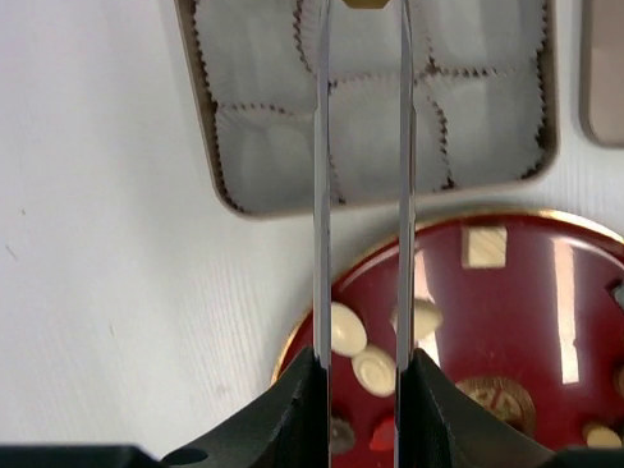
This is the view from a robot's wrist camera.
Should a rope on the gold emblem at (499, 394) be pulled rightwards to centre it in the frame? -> No.
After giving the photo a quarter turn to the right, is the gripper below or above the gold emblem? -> Above.
